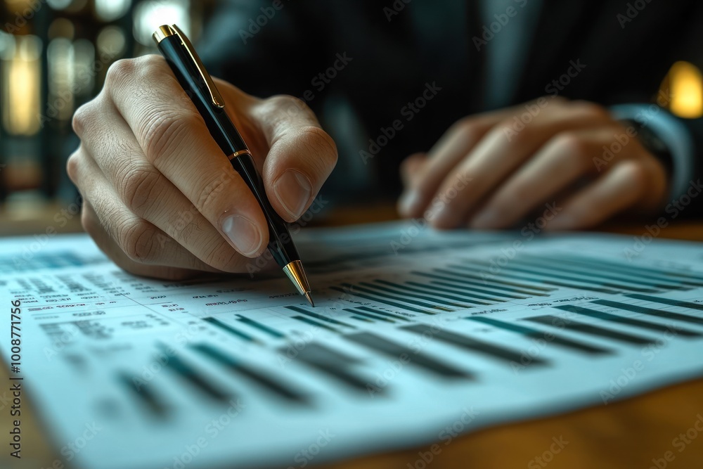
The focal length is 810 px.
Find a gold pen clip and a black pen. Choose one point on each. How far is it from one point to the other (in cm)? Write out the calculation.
Gold pen clip: pixel (195, 58), depth: about 33.2 cm
Black pen: pixel (230, 143), depth: about 31.0 cm
Gap across the image: about 4.1 cm
Depth gap = 33.2 - 31.0 = 2.2 cm
Straight-line distance = sqrt(gap across the image^2 + depth gap^2) = sqrt(4.1^2 + 2.2^2) = 4.7 cm
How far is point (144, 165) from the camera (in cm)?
31.9
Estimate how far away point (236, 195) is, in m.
0.30
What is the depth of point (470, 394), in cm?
21.9
